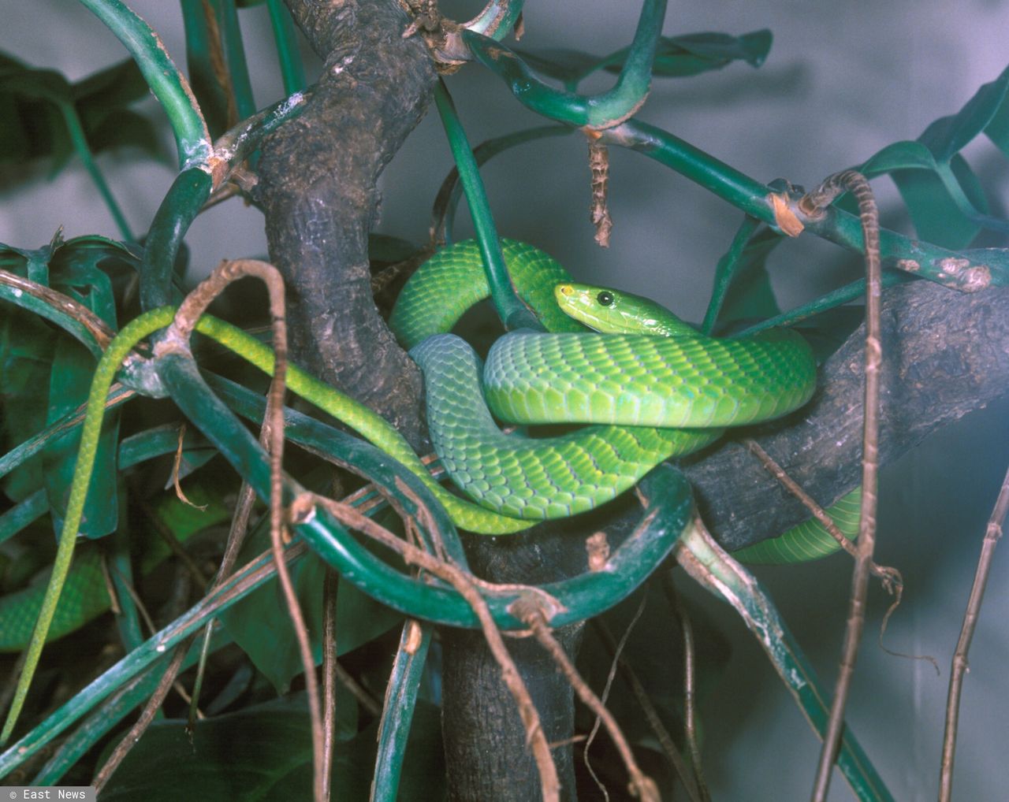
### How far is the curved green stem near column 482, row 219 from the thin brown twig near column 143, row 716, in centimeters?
Measured in 3D, the distance from the curved green stem near column 482, row 219 to the thin brown twig near column 143, row 716 is 23.8 centimeters.

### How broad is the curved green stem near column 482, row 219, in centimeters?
The physical width of the curved green stem near column 482, row 219 comes out to 0.8 centimeters.

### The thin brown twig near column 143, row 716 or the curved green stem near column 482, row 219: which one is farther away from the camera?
Of the thin brown twig near column 143, row 716 and the curved green stem near column 482, row 219, the camera is farther from the curved green stem.

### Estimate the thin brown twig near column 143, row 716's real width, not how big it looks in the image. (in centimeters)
The width of the thin brown twig near column 143, row 716 is 0.4 centimeters.

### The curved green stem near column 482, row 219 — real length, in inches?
The overall length of the curved green stem near column 482, row 219 works out to 4.5 inches.

